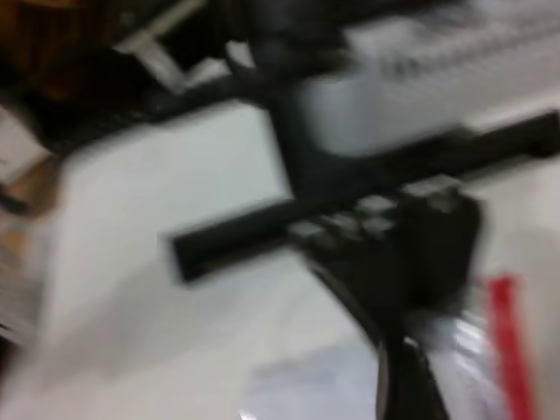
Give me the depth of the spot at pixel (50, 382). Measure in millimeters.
Around 461 mm.
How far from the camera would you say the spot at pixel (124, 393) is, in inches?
The depth is 16.0 in.
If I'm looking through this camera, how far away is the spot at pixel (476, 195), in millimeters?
It's about 344 mm away.
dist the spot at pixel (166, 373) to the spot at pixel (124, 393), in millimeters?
It's about 38 mm.
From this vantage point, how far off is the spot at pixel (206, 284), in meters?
Looks like 0.430 m.
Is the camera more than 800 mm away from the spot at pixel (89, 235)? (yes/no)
No.
